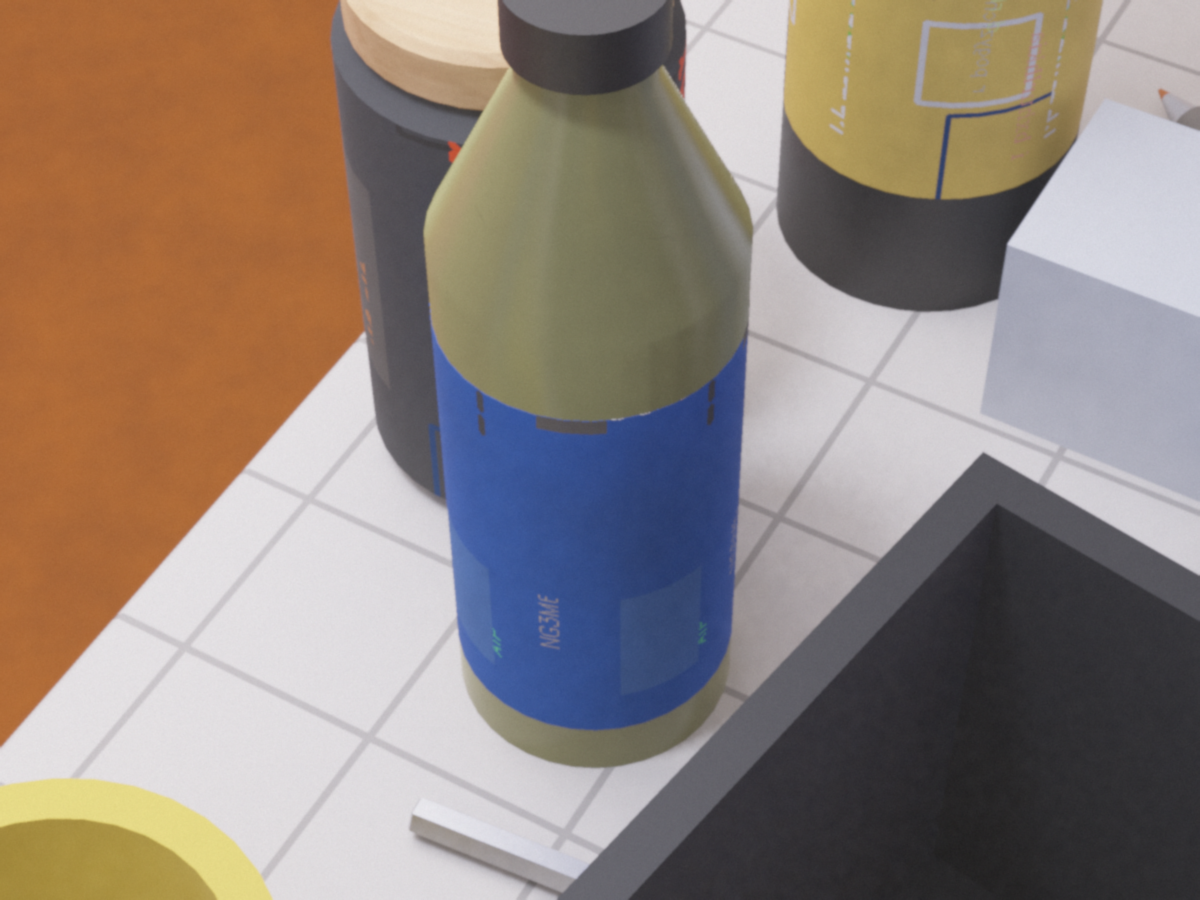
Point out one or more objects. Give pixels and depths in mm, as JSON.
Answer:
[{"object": "bottle", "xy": [591, 388], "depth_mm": 442}]

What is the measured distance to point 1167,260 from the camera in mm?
556

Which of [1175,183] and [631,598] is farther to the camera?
[1175,183]

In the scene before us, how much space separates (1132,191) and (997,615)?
6.35 inches

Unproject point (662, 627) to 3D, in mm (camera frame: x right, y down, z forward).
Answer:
(13, 37, 503)

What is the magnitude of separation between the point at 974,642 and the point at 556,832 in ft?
0.375

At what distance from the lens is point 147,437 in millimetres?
1770

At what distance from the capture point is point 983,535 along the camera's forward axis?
431 mm

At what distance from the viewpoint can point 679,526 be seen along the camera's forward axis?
0.481 m

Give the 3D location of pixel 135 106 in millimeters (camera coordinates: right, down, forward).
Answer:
(-384, -284, 2008)

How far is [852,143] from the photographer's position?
593 millimetres

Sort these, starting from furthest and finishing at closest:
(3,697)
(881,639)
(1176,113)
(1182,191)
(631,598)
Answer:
(3,697), (1176,113), (1182,191), (631,598), (881,639)

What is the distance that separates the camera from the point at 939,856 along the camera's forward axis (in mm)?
515

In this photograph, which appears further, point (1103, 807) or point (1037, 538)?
point (1103, 807)

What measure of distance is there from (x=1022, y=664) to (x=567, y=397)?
0.323 feet

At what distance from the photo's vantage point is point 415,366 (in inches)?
21.60

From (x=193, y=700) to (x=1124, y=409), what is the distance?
0.747 ft

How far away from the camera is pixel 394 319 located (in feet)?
1.779
